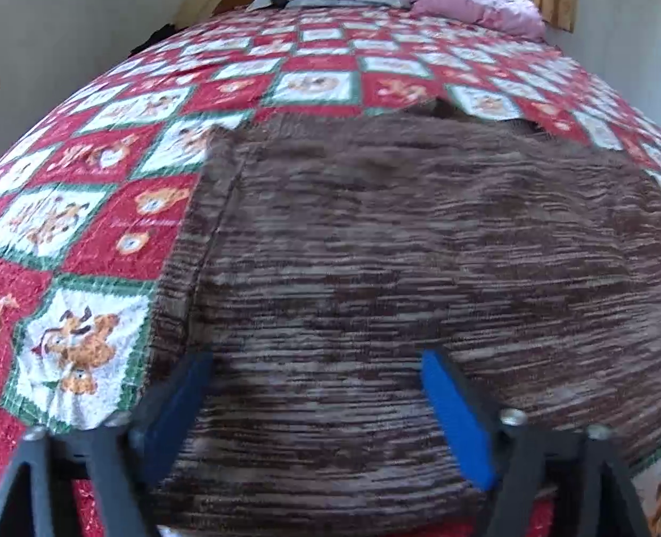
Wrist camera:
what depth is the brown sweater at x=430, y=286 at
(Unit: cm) 13.5 cm
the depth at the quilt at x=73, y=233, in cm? 16.9 cm
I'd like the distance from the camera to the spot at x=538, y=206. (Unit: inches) 6.5 in
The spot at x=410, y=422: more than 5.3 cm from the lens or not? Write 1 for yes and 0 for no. 1
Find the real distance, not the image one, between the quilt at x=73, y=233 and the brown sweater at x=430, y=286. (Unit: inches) 8.7 in
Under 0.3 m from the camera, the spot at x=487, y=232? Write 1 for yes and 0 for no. 1
